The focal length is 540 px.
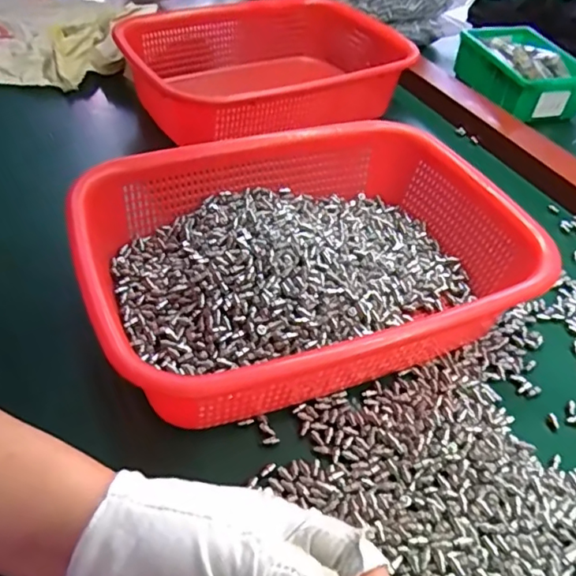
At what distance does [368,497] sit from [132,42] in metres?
0.492

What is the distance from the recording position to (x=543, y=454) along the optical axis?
0.329 meters

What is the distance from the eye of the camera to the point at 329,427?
12.80 inches

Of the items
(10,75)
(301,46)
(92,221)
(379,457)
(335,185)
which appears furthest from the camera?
(301,46)

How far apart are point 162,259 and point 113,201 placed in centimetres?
5.3

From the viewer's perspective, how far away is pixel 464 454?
0.311 meters

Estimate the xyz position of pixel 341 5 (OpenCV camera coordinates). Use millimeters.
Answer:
(63, -335, 641)

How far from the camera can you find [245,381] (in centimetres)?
26.1

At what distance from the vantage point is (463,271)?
41.9 cm

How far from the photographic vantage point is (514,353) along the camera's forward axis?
38.1 cm

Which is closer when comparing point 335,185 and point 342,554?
point 342,554

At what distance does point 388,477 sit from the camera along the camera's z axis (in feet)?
1.001

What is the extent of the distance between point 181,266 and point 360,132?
180mm

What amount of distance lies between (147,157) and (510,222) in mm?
254

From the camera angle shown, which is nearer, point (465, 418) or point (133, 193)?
point (465, 418)

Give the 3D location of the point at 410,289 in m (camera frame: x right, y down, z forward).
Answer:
(0.089, 0.001, 0.403)

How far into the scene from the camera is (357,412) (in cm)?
33.4

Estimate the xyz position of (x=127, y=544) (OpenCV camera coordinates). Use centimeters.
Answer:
(-5.8, 9.3, 19.8)

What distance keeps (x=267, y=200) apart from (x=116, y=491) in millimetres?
266

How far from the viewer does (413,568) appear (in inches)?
10.49

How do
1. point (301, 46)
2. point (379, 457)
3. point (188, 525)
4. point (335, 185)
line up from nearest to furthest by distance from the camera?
1. point (188, 525)
2. point (379, 457)
3. point (335, 185)
4. point (301, 46)

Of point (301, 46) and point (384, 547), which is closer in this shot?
point (384, 547)

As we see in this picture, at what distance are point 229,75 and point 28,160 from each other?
266mm
